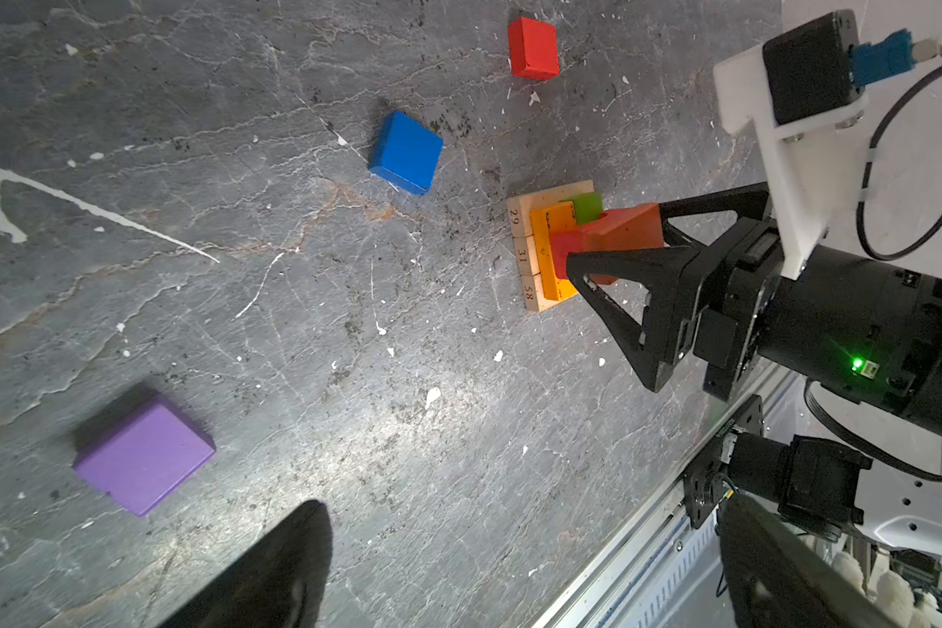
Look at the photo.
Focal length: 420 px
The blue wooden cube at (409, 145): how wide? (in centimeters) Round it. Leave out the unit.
3
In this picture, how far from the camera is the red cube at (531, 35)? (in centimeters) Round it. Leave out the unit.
27
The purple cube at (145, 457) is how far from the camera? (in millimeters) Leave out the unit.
160
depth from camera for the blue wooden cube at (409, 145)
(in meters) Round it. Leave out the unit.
0.22
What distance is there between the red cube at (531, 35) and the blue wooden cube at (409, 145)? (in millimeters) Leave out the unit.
114
